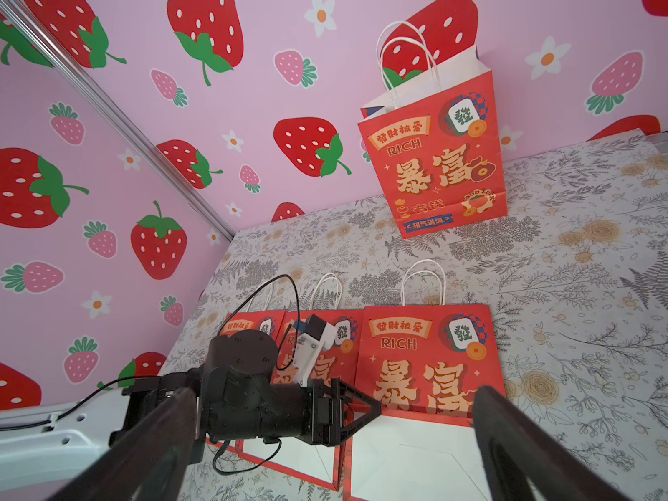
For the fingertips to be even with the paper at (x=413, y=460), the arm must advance 0.158 m.
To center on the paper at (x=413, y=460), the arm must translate right.
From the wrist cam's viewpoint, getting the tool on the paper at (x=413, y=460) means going down.
